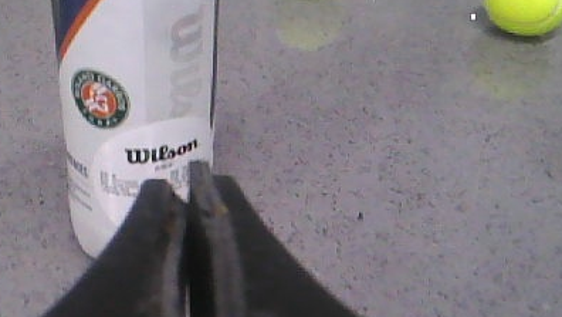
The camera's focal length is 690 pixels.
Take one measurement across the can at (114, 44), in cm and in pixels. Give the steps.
Physical size: about 6.9 cm
Opposite edges: (55, 50), (216, 35)
Size in pixels = sqrt((216 - 55)^2 + (50 - 35)^2) = 162 px
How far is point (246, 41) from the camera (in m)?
0.56
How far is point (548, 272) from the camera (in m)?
0.36
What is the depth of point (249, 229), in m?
0.10
